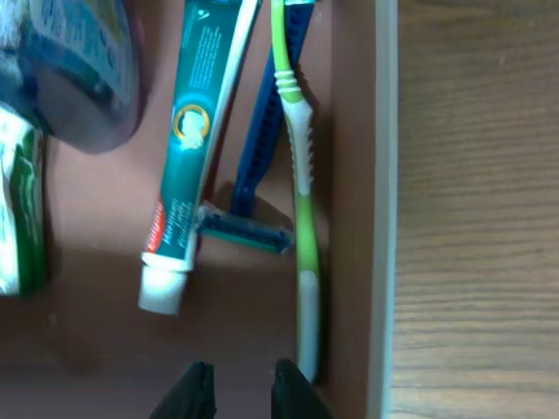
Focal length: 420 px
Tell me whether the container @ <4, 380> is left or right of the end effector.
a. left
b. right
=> a
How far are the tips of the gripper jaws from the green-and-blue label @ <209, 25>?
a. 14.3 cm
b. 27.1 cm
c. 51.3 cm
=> a
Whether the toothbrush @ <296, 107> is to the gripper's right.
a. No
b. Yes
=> b
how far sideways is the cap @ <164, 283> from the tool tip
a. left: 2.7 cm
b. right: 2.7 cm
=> a
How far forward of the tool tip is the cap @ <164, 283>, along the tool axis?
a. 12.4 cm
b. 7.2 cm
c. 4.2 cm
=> b
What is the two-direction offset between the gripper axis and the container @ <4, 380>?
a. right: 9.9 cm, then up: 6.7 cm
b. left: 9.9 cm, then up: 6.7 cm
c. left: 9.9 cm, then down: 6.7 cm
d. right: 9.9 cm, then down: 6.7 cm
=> c
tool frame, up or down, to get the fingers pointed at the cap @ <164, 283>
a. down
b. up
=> a
